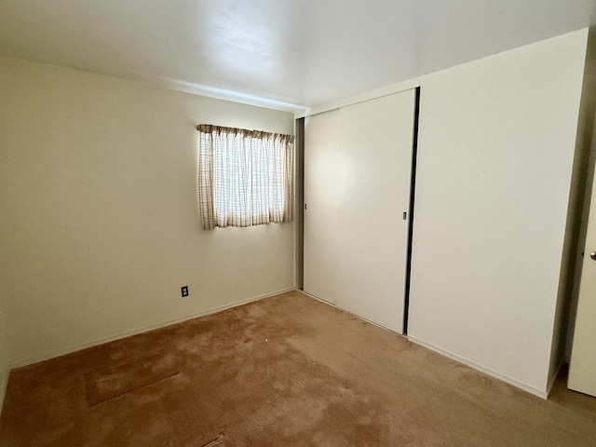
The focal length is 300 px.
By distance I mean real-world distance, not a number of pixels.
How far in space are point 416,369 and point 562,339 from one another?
115cm

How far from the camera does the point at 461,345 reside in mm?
2398

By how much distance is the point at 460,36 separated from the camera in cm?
182

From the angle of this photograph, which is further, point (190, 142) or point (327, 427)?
point (190, 142)

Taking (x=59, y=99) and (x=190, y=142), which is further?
(x=190, y=142)

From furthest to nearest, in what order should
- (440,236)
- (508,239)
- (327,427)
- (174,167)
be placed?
(174,167), (440,236), (508,239), (327,427)

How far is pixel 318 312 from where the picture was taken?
11.1 ft

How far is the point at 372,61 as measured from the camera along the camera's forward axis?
2.21m

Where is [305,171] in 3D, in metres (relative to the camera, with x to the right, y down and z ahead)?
(0.10, -0.65, 3.75)

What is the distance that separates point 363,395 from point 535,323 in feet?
4.12

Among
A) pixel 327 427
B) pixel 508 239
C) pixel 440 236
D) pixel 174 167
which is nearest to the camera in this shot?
pixel 327 427

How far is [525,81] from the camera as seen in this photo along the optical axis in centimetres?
195

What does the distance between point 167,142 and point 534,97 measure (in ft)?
9.59

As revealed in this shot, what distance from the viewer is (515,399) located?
78.4 inches

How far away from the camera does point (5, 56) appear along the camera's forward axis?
212 centimetres

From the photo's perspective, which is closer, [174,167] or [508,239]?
[508,239]

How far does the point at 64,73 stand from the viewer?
2.34 m

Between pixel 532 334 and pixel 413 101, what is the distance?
77.9 inches

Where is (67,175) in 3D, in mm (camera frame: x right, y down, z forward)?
(-1859, -387, 2406)

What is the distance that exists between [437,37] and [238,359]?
2696mm

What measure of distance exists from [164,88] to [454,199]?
9.03 feet

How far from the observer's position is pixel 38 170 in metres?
2.29

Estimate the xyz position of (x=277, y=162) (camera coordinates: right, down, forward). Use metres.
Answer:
(-0.25, -0.73, 3.58)
